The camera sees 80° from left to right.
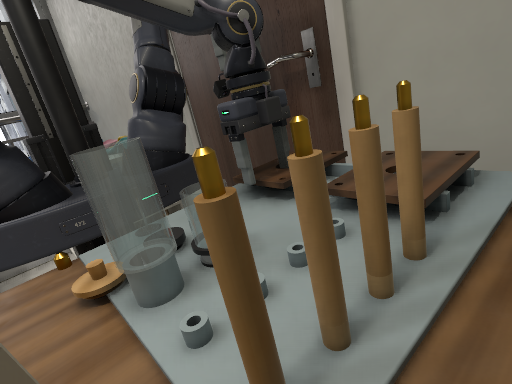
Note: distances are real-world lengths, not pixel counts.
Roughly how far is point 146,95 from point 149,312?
542 millimetres

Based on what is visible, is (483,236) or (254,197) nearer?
(483,236)

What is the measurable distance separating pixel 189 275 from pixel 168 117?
50.1 centimetres

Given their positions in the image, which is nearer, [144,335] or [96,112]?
[144,335]

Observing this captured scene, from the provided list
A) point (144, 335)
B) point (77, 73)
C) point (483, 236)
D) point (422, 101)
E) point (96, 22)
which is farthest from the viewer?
point (77, 73)

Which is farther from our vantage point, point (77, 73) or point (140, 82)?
point (77, 73)

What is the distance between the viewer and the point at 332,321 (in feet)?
0.623

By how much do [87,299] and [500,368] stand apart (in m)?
0.370

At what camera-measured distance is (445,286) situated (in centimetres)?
23.0

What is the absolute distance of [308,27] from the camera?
80.6 centimetres

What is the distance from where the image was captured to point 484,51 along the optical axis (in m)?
0.557

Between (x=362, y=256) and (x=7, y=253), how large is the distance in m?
0.581

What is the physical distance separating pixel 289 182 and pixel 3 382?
37.5cm

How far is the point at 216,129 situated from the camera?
4.304 ft

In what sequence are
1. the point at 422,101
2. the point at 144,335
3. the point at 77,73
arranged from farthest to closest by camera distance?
the point at 77,73 > the point at 422,101 > the point at 144,335

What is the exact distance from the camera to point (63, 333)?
0.961 ft

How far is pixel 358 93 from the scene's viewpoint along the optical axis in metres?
0.768

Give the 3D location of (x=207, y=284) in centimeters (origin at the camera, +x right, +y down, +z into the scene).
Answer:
(-4.8, 9.2, 30.3)

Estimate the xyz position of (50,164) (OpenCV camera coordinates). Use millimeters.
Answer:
(-516, -69, 763)

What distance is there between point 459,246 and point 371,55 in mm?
579

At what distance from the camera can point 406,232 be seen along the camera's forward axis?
26.2 cm

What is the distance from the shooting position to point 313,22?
31.11 inches

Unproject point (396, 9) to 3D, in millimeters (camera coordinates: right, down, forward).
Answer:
(294, -382, 637)
